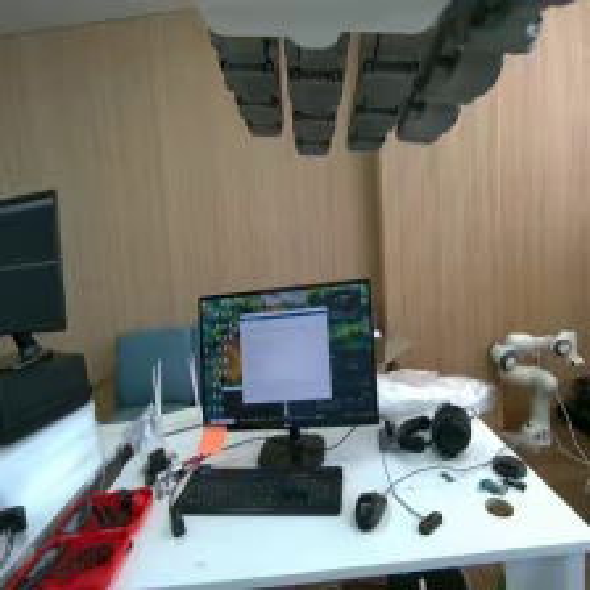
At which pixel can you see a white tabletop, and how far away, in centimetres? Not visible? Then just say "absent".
(x=296, y=541), 80.7 cm
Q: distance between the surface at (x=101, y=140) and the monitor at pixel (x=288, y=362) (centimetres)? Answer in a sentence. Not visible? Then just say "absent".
I'd say 244.6 cm.
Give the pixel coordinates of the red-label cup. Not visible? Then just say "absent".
absent
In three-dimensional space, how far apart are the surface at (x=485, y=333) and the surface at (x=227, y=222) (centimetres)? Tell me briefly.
Roughly 200.3 cm in a straight line.
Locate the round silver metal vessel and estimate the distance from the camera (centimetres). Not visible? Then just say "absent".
absent
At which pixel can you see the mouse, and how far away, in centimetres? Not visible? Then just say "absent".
(x=370, y=509), 82.3 cm
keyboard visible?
yes
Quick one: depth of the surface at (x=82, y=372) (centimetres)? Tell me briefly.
126.1 cm from the camera.
